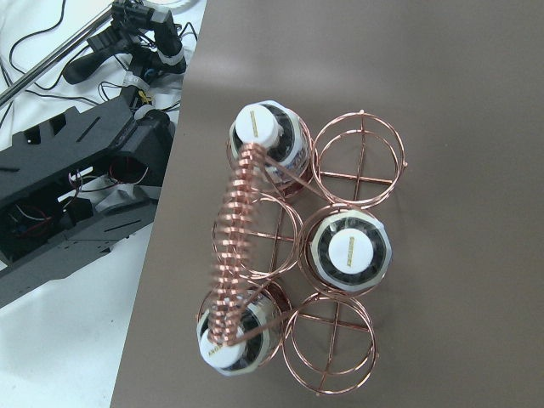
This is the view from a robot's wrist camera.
Judging from the image, how far is point (283, 261) from point (227, 116)?
[1] 21 centimetres [2] 30 centimetres
-> [1]
Judging from the image, how far is point (225, 69) from point (467, 83)?
[1] 31 centimetres [2] 50 centimetres
-> [1]
Judging from the image, how far is point (2, 255) from point (46, 47)?
[1] 102 centimetres [2] 42 centimetres [3] 65 centimetres
-> [2]
I'm checking: point (227, 116) further than 87 centimetres from the camera?
[1] Yes [2] No
-> [2]
Which one is deeper in the image, point (46, 47) or point (467, 83)?
[1] point (46, 47) [2] point (467, 83)
-> [1]
